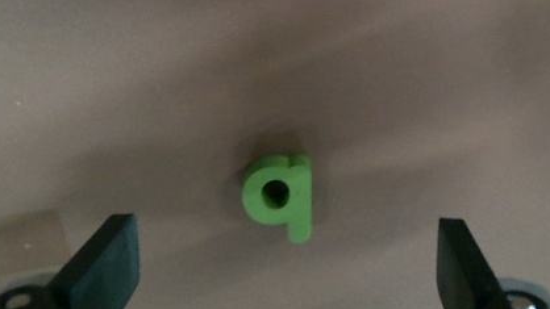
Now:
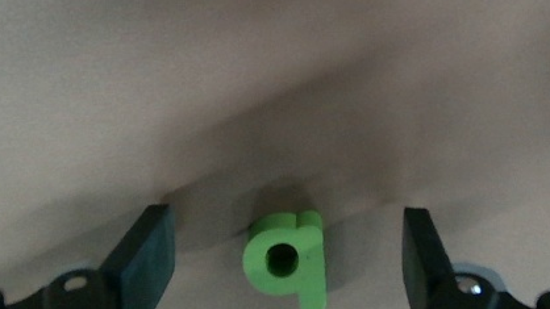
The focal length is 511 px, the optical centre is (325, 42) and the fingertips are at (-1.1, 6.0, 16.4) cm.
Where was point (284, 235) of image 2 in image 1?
[278, 173]
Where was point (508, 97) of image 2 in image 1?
[473, 65]
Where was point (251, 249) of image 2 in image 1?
[250, 184]
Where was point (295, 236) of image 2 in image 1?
[288, 174]
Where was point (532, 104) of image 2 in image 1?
[492, 72]
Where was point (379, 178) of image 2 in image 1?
[362, 129]
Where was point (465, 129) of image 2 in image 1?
[436, 91]
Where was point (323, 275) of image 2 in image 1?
[309, 209]
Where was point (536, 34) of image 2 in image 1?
[498, 13]
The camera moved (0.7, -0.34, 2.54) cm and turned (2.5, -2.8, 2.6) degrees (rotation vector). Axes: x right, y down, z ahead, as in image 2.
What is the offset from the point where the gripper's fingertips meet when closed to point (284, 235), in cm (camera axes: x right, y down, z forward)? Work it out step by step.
Match in image 1: (278, 173)
Lens distortion: small
Corrected for the turn = (278, 173) rotated by (-2.5, 2.8, -2.6) degrees = (309, 198)
Disparity in y = 198 − 235 = -37 px
Pixels from centre = 198 − 42 = 156 px
Depth = (focal length × move down − pixels from centre × move ahead) / disparity = (511 × (-0.34) − 156 × 2.54) / (-37) = (-173.74 − 396.24) / (-37) = -569.98 / (-37) = 15.4 cm
Right of the camera = (x − centre x) × depth / focal length = (284 − 325) × 15.4 / 511 = -1.2 cm
Down from the camera = (y − centre y) × depth / focal length = (235 − 42) × 15.4 / 511 = 5.8 cm
Offset = (right, down, depth) − fingertips = (-1.2, 5.8, 15.4) − (-1.1, 6.0, 16.4) = (-0.1, -0.2, -1.0) cm
Would the fingertips close on that exact spot? yes
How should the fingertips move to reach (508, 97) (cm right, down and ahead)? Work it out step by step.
Match in image 1: (473, 65)
Lens distortion: small
Corrected for the turn = (473, 65) rotated by (-2.5, 2.8, -2.6) degrees = (502, 80)
Disparity in y = 80 − 97 = -17 px
Pixels from centre = 80 − 42 = 38 px
Depth = (focal length × move down − pixels from centre × move ahead) / disparity = (511 × (-0.34) − 38 × 2.54) / (-17) = (-173.74 − 96.52) / (-17) = -270.26 / (-17) = 15.9 cm
Right of the camera = (x − centre x) × depth / focal length = (508 − 325) × 15.9 / 511 = 5.7 cm
Down from the camera = (y − centre y) × depth / focal length = (97 − 42) × 15.9 / 511 = 1.7 cm
Offset = (right, down, depth) − fingertips = (5.7, 1.7, 15.9) − (-1.1, 6.0, 16.4) = (6.8, -4.3, -0.5) cm
Would the fingertips close on that exact spot? no
